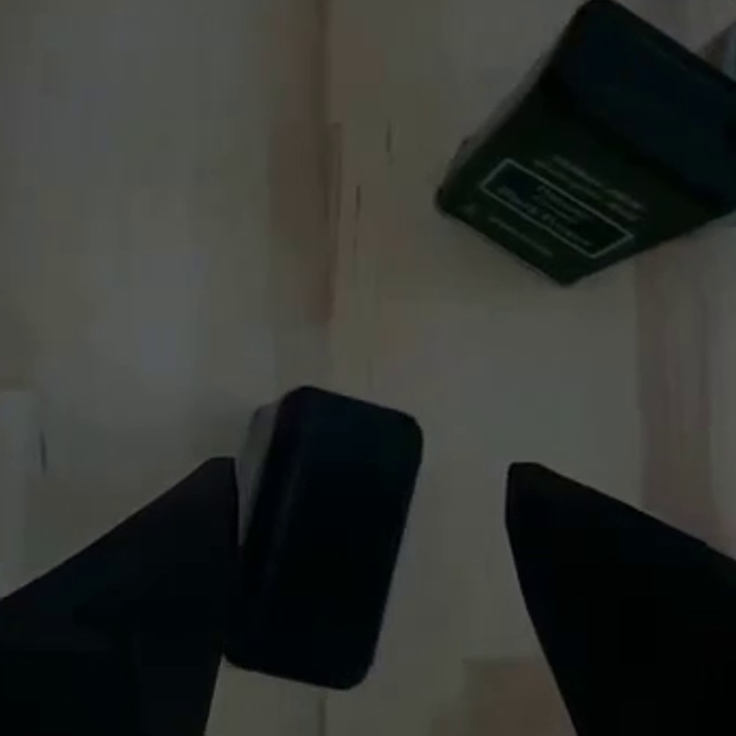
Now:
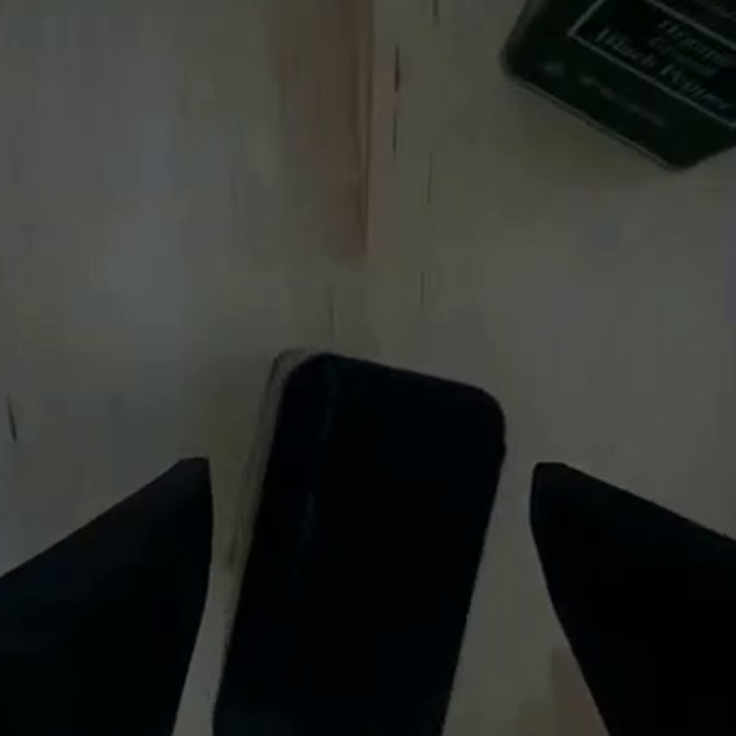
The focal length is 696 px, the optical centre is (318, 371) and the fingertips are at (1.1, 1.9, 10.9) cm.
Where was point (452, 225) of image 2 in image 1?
[396, 316]
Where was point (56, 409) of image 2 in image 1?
[80, 441]
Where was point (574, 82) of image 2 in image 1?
[486, 220]
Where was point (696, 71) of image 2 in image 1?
[565, 219]
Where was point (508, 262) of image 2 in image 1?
[437, 345]
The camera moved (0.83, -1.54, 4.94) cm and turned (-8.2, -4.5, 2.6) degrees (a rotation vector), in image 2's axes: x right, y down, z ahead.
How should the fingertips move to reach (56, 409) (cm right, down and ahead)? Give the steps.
In image 1: (80, 441)
Lens distortion: small
Corrected for the turn = (80, 441) rotated by (8.2, 4.5, -2.6) degrees = (142, 350)
Shift in x = 142 - 56 = 86 px
Pixels from centre = 142 - 318 = -176 px
Depth = (focal length * move right - pixels from centre * move ahead) / shift = (696 * 0.83 - (-176) * 4.94) / 86 = (577.68 - (-869.44)) / 86 = 1447.12 / 86 = 16.8 cm
Right of the camera = (x - centre x) * depth / focal length = (56 - 318) * 16.8 / 696 = -6.3 cm
Down from the camera = (y - centre y) * depth / focal length = (409 - 371) * 16.8 / 696 = 0.9 cm
Offset = (right, down, depth) - fingertips = (-6.3, 0.9, 16.8) - (1.1, 1.9, 10.9) = (-7.4, -1.0, 5.9) cm
Would closing now pinch that exact spot? no
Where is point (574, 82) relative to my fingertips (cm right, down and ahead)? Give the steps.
In image 1: (486, 220)
Lens distortion: small, but the parallax is too slight for a reliable depth
Depth by eye ≈ 16.5 cm
Right of the camera = (x - centre x) * depth / focal length = (574 - 318) * 16.5 / 696 = 6.1 cm
Down from the camera = (y - centre y) * depth / focal length = (82 - 371) * 16.5 / 696 = -6.9 cm
Offset = (right, down, depth) - fingertips = (6.1, -6.9, 16.5) - (1.1, 1.9, 10.9) = (5.0, -8.8, 5.6) cm
Would closing now pinch that exact spot? no
